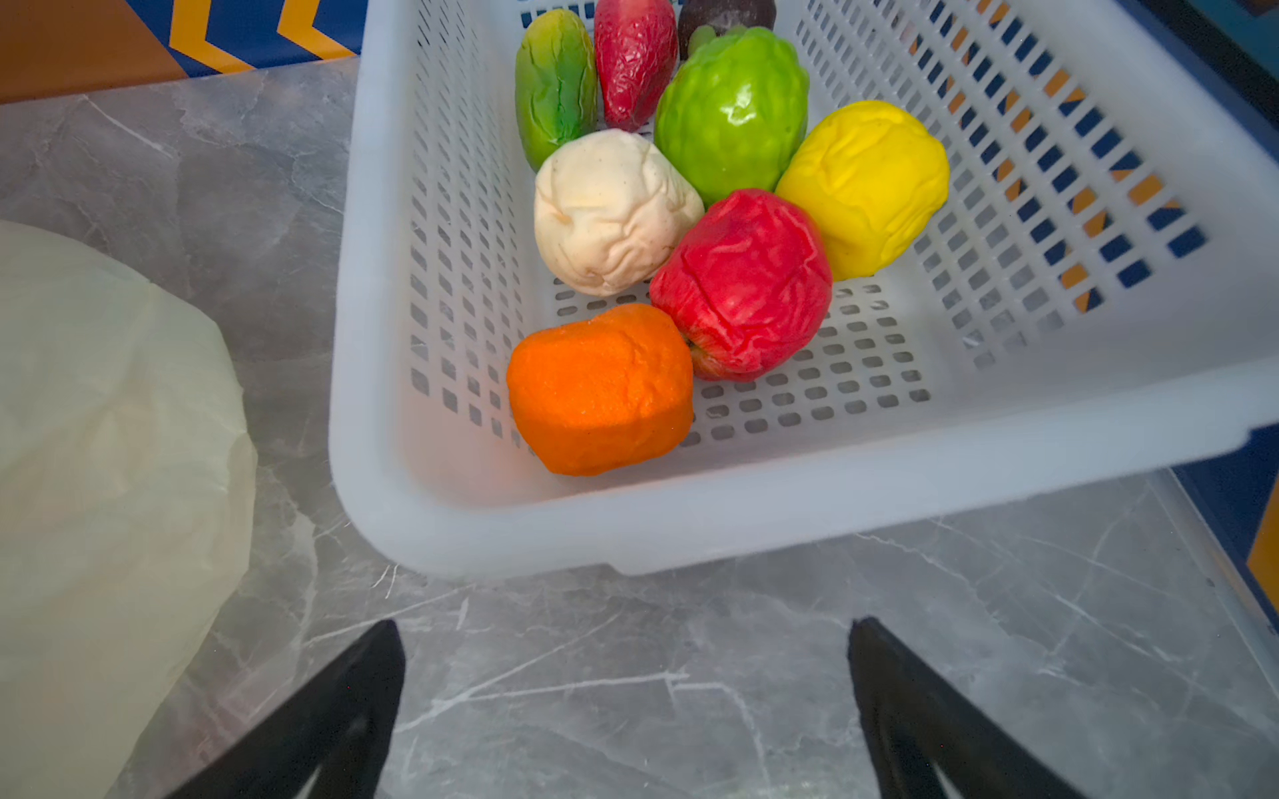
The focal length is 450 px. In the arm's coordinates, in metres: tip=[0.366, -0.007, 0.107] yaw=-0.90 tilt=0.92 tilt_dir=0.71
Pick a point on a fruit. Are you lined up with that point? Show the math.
Fruit: at (733, 110)
Going straight down, the gripper lands at: (631, 630)
Gap right in the image ≈ 0.050 m
Gap up in the image ≈ 0.194 m
Image right, in the arm's axes = (cos(yaw), sin(yaw)) = (cos(-0.90), sin(-0.90)) = (0.622, -0.783)
Image up, in the arm's axes = (-sin(yaw), cos(yaw)) = (0.783, 0.622)
Move = gap right · image right + gap up · image up = 0.050 · (0.622, -0.783) + 0.194 · (0.783, 0.622) = (0.183, 0.082) m
Goal = tip + move = (0.366, -0.007) + (0.183, 0.082) = (0.549, 0.075) m
Distance to move = √(0.183² + 0.082²) = 0.201 m
Lined up (within 0.02 m)? 0.201 ≥ 0.02, so no
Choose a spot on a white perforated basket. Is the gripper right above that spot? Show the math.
White perforated basket: at (761, 511)
Going straight down, the gripper lands at: (631, 630)
Gap right in the image ≈ 0.031 m
Gap up in the image ≈ 0.024 m
Image right, in the arm's axes = (cos(yaw), sin(yaw)) = (cos(-0.90), sin(-0.90)) = (0.622, -0.783)
Image up, in the arm's axes = (-sin(yaw), cos(yaw)) = (0.783, 0.622)
Move = gap right · image right + gap up · image up = 0.031 · (0.622, -0.783) + 0.024 · (0.783, 0.622) = (0.038, -0.009) m
Goal = tip + move = (0.366, -0.007) + (0.038, -0.009) = (0.404, -0.016) m
Distance to move = √(0.038² + (-0.009)²) = 0.039 m
Lined up (within 0.02 m)? 0.039 ≥ 0.02, so no
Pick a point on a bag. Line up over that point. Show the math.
Bag: at (104, 485)
Going straight down, the gripper lands at: (631, 630)
Gap right in the image ≈ -0.153 m
Gap up in the image ≈ 0.037 m
Image right, in the arm's axes = (cos(yaw), sin(yaw)) = (cos(-0.90), sin(-0.90)) = (0.622, -0.783)
Image up, in the arm's axes = (-sin(yaw), cos(yaw)) = (0.783, 0.622)
Move = gap right · image right + gap up · image up = -0.153 · (0.622, -0.783) + 0.037 · (0.783, 0.622) = (-0.066, 0.143) m
Goal = tip + move = (0.366, -0.007) + (-0.066, 0.143) = (0.300, 0.136) m
Distance to move = √((-0.066)² + 0.143²) = 0.157 m
Lined up to begin with (within 0.02 m)? 0.157 ≥ 0.02, so no
